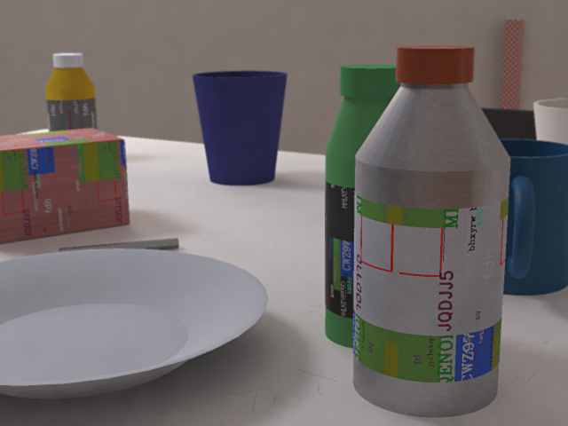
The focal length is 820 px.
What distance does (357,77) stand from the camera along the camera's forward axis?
1.205 ft

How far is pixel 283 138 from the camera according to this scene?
3395 millimetres

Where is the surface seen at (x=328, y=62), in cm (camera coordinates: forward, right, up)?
(336.7, 18.3, 61.5)

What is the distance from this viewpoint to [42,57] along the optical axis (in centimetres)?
309.1

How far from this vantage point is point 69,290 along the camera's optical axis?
1.474 feet

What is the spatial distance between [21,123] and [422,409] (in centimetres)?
302.4

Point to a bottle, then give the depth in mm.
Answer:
[70, 95], 858 mm

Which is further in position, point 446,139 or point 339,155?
point 339,155

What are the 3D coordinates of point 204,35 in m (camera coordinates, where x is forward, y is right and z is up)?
(3.220, -0.311, 0.693)

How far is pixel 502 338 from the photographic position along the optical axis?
0.401 m

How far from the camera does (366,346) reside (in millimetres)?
334

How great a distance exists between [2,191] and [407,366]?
0.352m

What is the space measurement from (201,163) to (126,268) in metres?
0.412

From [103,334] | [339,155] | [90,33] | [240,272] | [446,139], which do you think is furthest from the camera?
[90,33]

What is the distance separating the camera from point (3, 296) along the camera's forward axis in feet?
1.422

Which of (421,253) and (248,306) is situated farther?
(248,306)

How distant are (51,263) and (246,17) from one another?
289.4 cm

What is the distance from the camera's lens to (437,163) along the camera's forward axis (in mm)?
302
